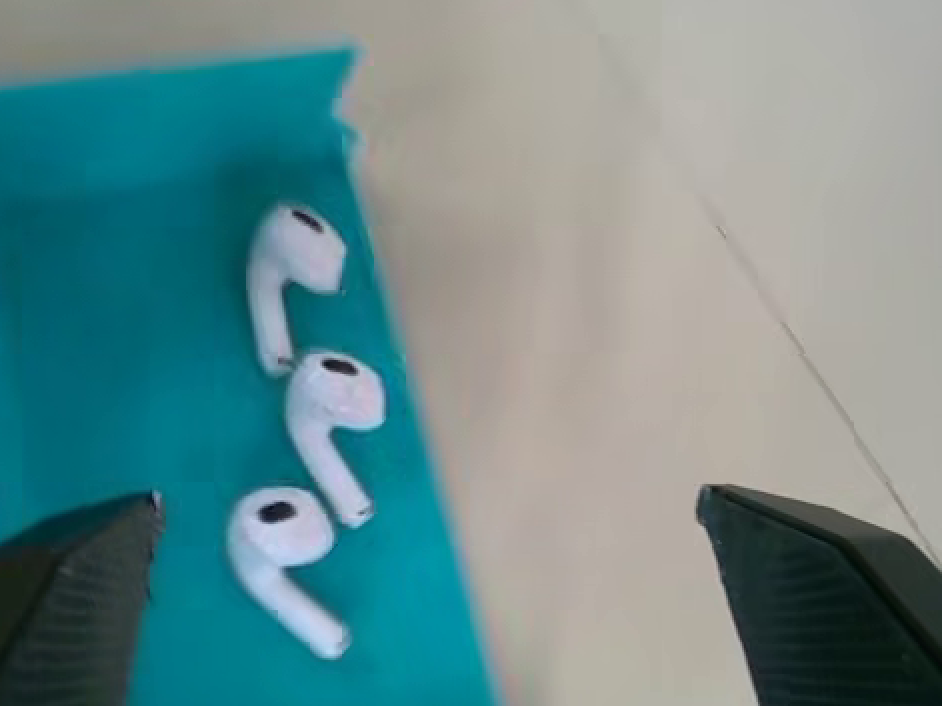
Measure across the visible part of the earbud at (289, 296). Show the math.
Actual size ≈ 4.0 cm
Opposite edges: (273, 375), (307, 208)
Size in the image = √((307 − 273)² + (375 − 208)²) = 170 px
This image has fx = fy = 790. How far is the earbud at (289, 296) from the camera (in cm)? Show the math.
Depth = focal length × actual size / size in the image = 790 × 4.0 / 170 = 18.6 cm
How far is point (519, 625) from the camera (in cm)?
18.9
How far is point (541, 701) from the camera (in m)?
0.184
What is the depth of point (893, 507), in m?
0.216
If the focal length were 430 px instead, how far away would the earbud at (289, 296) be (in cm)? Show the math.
Depth = focal length × actual size / size in the image = 430 × 4.0 / 170 = 10.1 cm
